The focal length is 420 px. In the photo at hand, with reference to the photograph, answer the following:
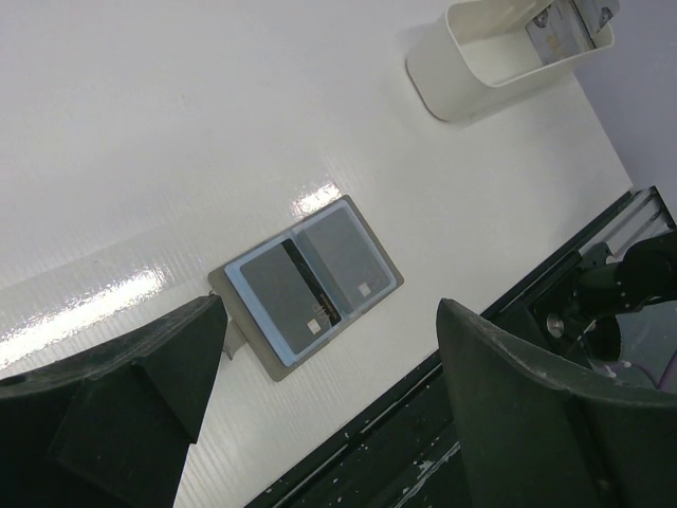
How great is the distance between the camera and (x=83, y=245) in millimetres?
293

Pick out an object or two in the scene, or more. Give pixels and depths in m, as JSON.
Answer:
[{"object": "open card holder", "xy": [249, 339], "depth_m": 0.327}]

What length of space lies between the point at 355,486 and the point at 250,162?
291 mm

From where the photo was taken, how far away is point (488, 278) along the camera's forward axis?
0.467 m

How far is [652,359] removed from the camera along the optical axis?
57.6 cm

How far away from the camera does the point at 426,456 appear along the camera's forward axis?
37.9 centimetres

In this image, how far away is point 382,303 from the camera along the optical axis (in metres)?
0.395

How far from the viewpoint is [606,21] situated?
1.883ft

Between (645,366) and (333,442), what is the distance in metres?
0.479

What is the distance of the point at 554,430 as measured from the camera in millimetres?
65

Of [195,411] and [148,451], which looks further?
[195,411]

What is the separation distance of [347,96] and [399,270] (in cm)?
19.0

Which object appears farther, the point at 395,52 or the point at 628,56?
the point at 628,56

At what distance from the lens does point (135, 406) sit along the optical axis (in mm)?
87

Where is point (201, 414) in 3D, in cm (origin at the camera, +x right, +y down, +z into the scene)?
(-4.4, 4.8, 12.7)

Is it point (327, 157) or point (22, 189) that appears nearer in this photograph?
point (22, 189)

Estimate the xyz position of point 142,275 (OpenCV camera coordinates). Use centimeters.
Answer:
(-14.9, 1.3, 30.6)

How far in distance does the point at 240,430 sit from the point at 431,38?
1.384 ft
